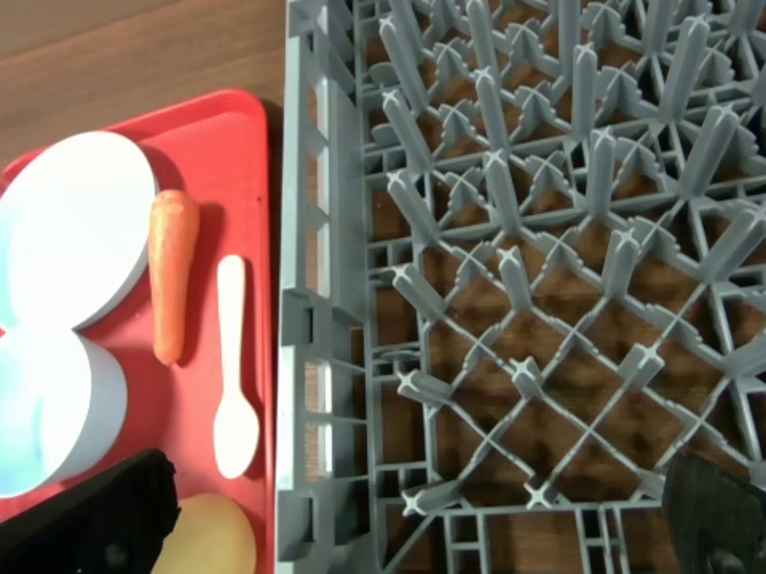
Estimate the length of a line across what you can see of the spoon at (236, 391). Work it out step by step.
True span ≈ 15.5 cm
Endpoints: (236, 255), (236, 477)
Span in the image = 477 − 255 = 222 px
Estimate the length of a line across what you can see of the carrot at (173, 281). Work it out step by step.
True span ≈ 12.9 cm
Endpoints: (173, 190), (173, 364)
Span in the image = 364 − 190 = 174 px
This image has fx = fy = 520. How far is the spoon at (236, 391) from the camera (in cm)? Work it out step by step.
Depth = focal length × true span ÷ span in the image = 520 × 15.5 ÷ 222 = 36.3 cm
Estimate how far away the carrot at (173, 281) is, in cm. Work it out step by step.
Depth = focal length × true span ÷ span in the image = 520 × 12.9 ÷ 174 = 38.6 cm
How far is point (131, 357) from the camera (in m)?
0.394
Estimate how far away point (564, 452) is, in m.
0.289
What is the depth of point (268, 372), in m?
0.342
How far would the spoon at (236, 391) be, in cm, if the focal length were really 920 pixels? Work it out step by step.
Depth = focal length × true span ÷ span in the image = 920 × 15.5 ÷ 222 = 64.2 cm
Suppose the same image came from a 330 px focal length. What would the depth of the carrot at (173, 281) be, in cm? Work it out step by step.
Depth = focal length × true span ÷ span in the image = 330 × 12.9 ÷ 174 = 24.5 cm
